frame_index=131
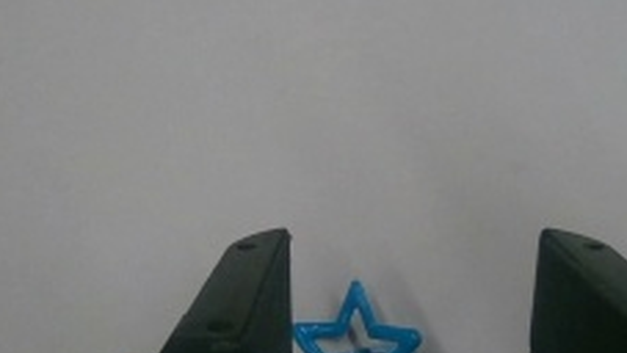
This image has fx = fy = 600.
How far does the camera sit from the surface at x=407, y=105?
About 16.3 cm.
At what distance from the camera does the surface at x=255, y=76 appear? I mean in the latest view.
About 17.2 cm.
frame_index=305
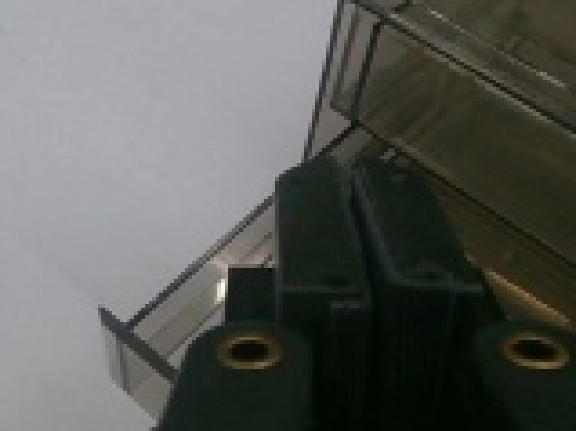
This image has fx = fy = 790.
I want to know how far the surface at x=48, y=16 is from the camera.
About 30.7 cm.
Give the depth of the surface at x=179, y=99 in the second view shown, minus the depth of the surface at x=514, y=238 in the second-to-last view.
14.5 cm.
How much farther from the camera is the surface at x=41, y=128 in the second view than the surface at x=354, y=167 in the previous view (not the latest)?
11.3 cm.
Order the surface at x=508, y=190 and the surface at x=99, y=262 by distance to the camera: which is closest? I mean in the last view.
The surface at x=508, y=190.
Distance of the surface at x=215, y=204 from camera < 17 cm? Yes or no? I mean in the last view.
No.
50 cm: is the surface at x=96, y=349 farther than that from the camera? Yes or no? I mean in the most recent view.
No.
